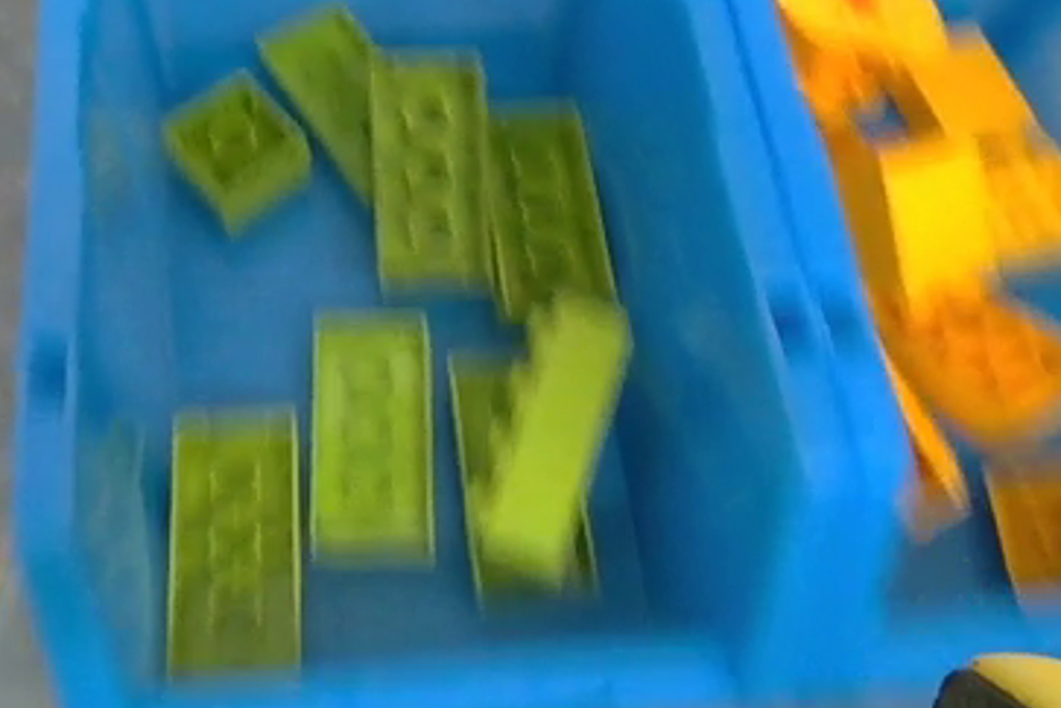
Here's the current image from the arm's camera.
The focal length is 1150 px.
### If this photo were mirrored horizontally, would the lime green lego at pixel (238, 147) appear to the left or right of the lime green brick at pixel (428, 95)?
Right

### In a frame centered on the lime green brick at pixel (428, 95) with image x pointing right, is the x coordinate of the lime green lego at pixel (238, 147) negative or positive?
Negative

